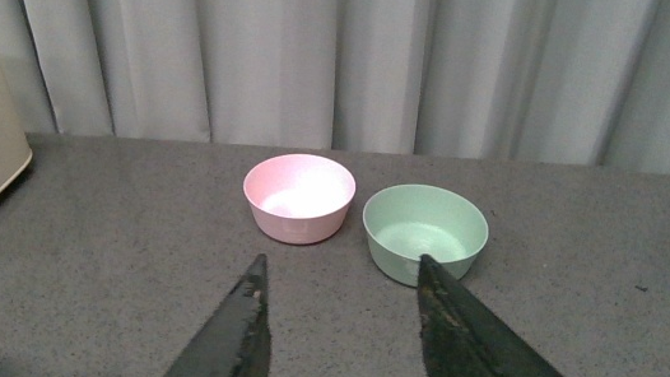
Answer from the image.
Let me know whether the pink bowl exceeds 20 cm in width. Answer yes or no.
no
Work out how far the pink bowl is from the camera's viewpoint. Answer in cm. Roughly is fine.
60 cm
